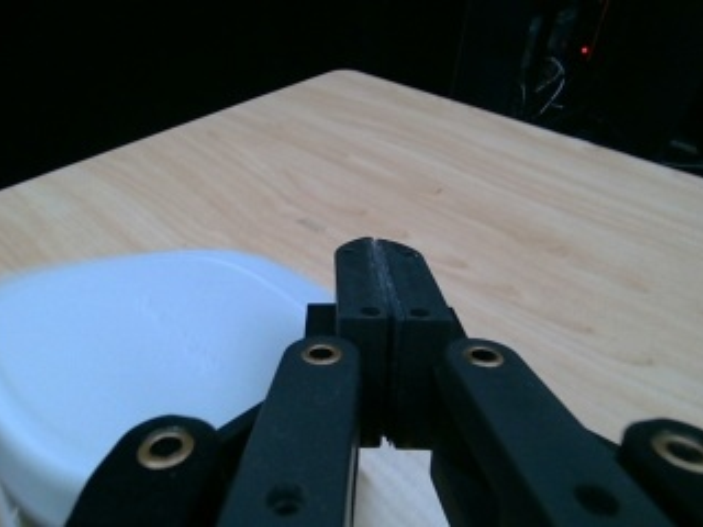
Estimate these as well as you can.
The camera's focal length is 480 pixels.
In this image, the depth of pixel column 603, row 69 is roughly 149.4 centimetres.
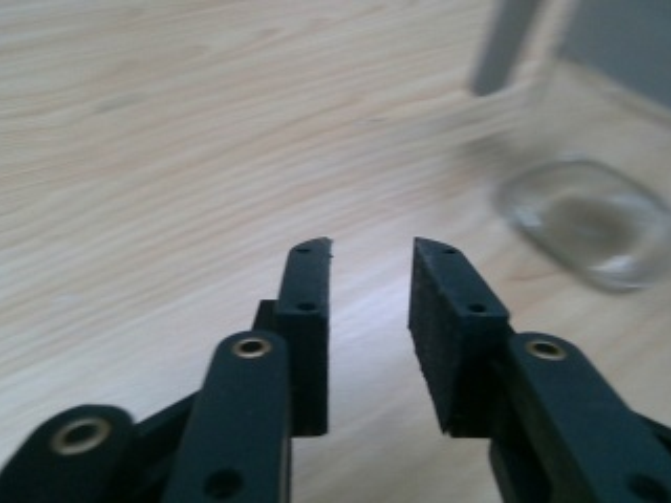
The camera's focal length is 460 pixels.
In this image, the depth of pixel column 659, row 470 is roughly 4.9 centimetres.
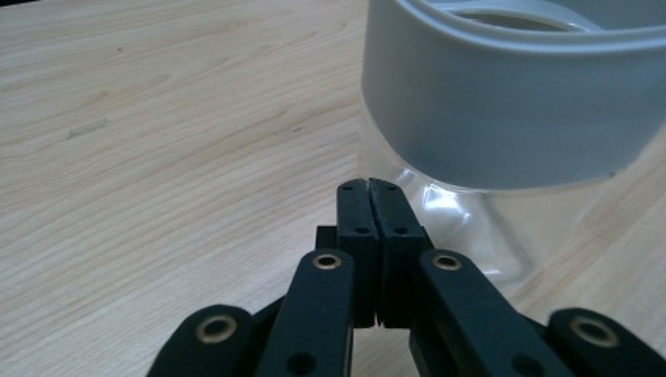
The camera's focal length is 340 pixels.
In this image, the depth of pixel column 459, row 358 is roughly 5.5 centimetres.
